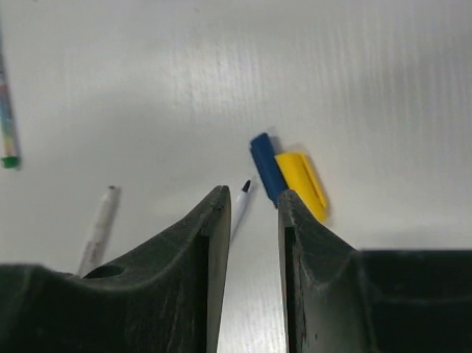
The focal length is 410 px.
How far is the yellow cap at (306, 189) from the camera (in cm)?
21.6
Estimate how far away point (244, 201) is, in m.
0.238
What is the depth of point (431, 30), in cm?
20.0
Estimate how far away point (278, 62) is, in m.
0.232
